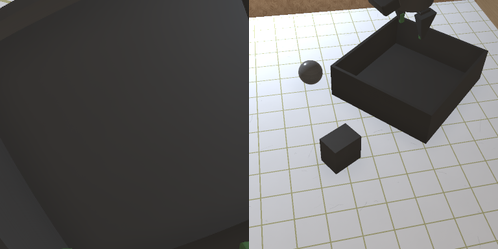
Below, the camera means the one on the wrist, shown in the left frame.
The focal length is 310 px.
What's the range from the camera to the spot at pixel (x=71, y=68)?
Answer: around 9.6 in
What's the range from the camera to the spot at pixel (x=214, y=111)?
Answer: around 10.1 in
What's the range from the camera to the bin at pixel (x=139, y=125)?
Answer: around 10.2 in
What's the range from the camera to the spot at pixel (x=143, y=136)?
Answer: around 10.3 in
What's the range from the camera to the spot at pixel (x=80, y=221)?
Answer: around 11.5 in
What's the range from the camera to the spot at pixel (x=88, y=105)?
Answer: around 10.0 in
